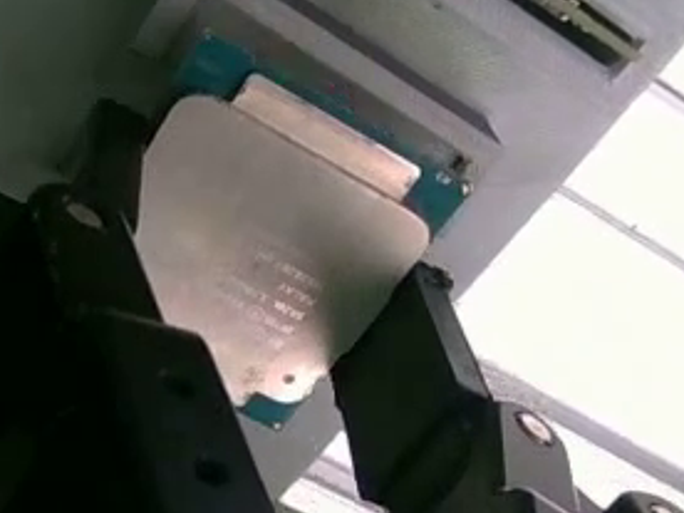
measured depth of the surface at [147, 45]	14 cm
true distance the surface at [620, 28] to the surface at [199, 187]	6 cm
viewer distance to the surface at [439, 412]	13 cm
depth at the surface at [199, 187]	14 cm
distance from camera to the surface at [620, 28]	14 cm
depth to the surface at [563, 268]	19 cm
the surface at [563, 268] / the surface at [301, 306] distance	6 cm
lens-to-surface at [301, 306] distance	15 cm
